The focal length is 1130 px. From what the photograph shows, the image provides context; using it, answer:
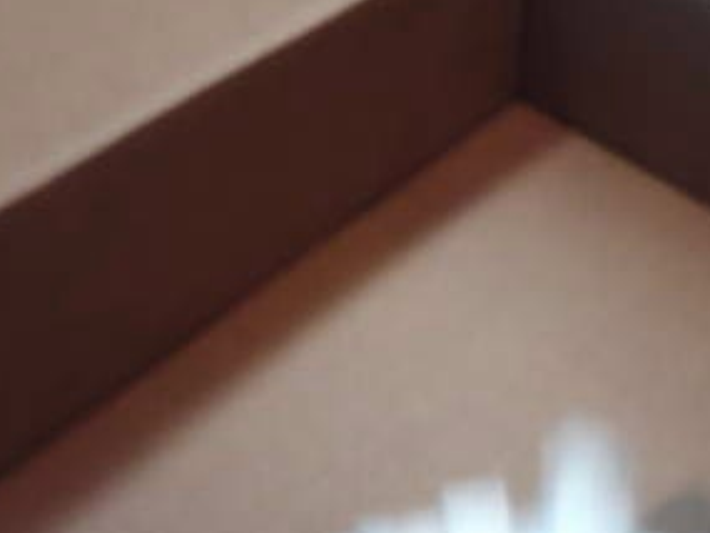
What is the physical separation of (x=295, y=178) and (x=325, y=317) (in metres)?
0.03

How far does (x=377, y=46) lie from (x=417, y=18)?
0.043 ft

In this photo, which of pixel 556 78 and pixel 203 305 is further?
pixel 556 78

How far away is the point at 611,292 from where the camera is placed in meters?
0.26

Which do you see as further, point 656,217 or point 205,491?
point 656,217

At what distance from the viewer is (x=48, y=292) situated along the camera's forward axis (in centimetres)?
21.4

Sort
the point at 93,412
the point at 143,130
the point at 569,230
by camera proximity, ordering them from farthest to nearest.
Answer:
the point at 569,230
the point at 93,412
the point at 143,130

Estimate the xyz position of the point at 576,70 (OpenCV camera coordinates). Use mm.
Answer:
(56, -50, 280)

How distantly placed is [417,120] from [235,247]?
57 mm

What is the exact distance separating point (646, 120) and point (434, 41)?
57 mm

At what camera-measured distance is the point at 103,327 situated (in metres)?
0.23

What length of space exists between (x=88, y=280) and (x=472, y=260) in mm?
89

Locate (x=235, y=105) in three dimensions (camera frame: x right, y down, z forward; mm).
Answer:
(-23, -31, 223)

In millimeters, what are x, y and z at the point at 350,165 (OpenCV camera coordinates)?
(-1, -23, 261)

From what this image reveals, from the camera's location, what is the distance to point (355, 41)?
0.784 feet

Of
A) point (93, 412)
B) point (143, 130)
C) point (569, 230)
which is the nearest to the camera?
point (143, 130)

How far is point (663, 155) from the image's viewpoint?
0.899 feet

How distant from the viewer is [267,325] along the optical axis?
253mm

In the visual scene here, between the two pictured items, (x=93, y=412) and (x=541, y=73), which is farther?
(x=541, y=73)

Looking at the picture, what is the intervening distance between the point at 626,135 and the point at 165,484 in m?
0.14

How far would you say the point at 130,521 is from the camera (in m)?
0.22

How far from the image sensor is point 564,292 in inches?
10.15

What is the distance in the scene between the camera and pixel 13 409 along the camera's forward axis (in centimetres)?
22.4
